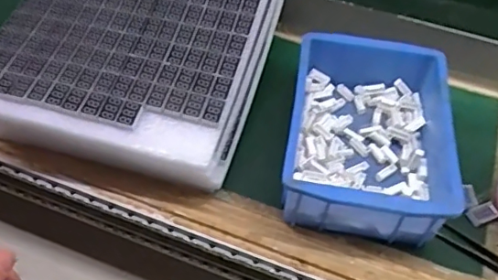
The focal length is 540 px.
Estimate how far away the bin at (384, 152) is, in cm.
47.0
